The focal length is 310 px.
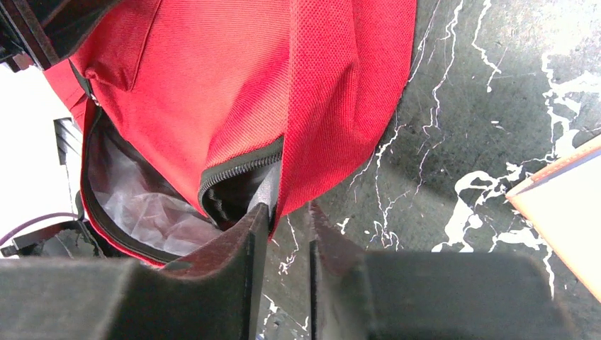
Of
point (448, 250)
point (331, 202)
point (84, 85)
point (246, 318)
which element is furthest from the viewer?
point (84, 85)

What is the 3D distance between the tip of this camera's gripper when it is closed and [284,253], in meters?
0.152

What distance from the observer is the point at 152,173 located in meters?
0.296

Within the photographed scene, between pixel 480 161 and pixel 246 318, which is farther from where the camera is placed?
pixel 480 161

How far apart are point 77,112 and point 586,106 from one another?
1.308ft

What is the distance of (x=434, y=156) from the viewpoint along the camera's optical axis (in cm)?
18.8

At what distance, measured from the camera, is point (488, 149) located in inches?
6.68

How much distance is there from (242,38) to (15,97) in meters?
0.506

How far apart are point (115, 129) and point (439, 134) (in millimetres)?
289

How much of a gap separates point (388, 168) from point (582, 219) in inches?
3.96

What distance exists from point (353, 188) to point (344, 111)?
8.8cm

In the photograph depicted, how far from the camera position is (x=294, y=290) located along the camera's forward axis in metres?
0.296

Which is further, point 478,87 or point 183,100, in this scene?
point 183,100

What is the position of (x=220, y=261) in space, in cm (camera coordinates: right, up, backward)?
(-2.0, -2.2, -7.7)

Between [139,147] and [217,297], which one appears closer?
[217,297]

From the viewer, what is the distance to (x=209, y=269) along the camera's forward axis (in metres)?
0.069

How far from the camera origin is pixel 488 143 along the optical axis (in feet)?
0.554

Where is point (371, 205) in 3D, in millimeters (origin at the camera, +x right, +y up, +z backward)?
(51, -24, -222)

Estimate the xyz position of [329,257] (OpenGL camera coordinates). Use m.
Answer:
(0.007, -0.022, -0.079)

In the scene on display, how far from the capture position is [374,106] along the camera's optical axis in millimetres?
173

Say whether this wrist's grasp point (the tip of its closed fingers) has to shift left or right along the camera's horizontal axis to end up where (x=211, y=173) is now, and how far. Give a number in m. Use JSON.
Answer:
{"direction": "left", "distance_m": 0.036}

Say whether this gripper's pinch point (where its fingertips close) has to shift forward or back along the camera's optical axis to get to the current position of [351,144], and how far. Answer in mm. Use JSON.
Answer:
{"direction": "forward", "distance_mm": 20}

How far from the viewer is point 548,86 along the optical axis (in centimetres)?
14.8

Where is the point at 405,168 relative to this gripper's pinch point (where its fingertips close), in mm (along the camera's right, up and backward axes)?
(76, 20, -52)

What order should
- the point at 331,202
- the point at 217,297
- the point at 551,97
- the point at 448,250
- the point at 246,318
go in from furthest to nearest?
the point at 331,202 > the point at 448,250 > the point at 551,97 > the point at 246,318 > the point at 217,297

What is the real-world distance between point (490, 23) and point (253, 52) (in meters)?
0.138

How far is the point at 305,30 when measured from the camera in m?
0.111
